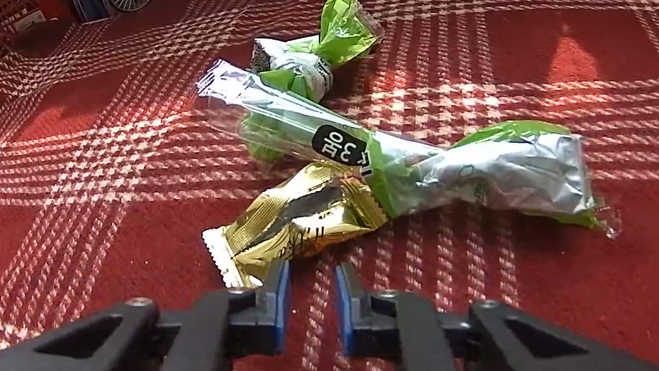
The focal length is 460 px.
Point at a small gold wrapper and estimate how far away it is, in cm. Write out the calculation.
Pixel: (324, 205)
Endpoints: (212, 259), (366, 185)
Size in pixels = √((366 − 212)² + (259 − 185)²) = 171 px
Real size ≈ 7.4 cm
Depth = focal length × real size ÷ size in pixels = 460 × 7.4 ÷ 171 = 19.9 cm
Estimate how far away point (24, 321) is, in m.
0.21
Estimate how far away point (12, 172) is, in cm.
32.4
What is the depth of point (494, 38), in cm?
27.5
